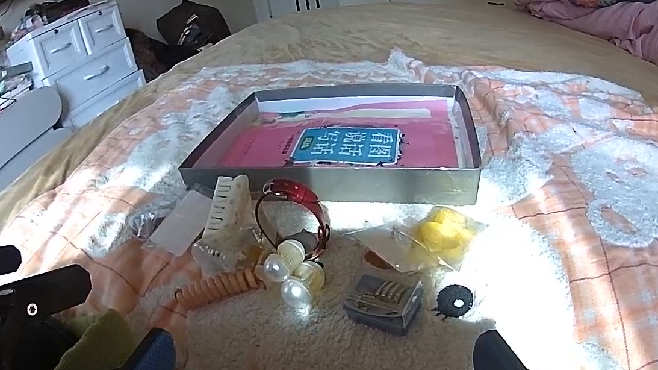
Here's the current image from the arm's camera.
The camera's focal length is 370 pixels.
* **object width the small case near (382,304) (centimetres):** 4.8
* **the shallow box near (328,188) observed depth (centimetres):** 34.1
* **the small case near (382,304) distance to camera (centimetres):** 22.4
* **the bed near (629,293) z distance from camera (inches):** 7.8
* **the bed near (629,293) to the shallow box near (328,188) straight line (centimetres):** 27.4
